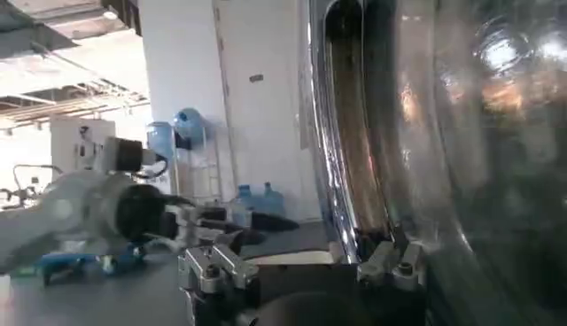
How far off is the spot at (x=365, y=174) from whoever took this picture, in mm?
194
